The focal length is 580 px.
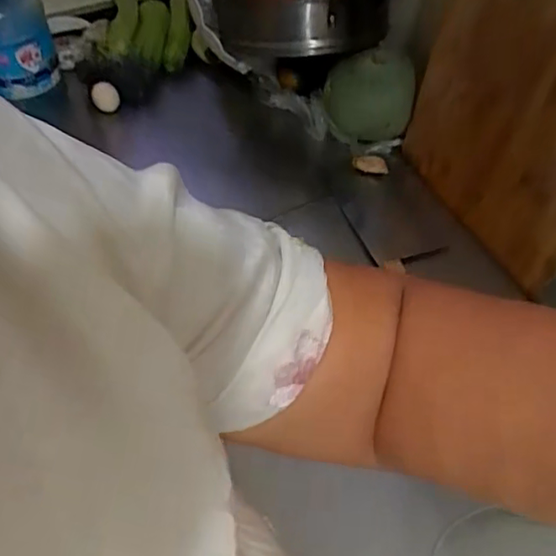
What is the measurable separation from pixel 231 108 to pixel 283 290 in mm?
894

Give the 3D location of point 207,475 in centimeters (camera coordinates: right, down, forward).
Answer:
(-1.9, 5.3, 15.1)

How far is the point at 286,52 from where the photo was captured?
2.769ft

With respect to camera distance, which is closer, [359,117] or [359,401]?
[359,401]

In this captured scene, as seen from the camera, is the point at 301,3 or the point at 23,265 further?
the point at 301,3

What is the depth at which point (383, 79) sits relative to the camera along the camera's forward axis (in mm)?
933

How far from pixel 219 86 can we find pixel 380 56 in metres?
0.292

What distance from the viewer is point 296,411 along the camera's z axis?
239 mm

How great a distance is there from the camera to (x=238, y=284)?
19.9cm

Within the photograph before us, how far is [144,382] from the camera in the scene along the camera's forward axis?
0.150m

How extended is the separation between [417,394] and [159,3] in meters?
1.016

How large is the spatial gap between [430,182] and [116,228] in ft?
2.455

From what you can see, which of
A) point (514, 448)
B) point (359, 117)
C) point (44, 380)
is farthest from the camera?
point (359, 117)

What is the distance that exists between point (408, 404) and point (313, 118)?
0.771 m

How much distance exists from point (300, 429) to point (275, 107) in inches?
31.93

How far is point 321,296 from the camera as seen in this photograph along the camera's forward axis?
0.223 meters

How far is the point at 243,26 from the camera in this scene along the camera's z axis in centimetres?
90.2

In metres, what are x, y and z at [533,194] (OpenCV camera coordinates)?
(0.310, -0.100, 0.702)

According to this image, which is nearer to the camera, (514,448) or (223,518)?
(223,518)

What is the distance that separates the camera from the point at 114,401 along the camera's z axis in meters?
0.145

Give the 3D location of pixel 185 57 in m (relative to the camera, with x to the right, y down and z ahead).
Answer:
(-0.163, -0.387, 1.066)

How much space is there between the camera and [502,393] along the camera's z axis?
0.639 feet

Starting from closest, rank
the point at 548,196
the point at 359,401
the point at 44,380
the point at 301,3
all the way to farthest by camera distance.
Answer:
the point at 44,380 < the point at 359,401 < the point at 548,196 < the point at 301,3
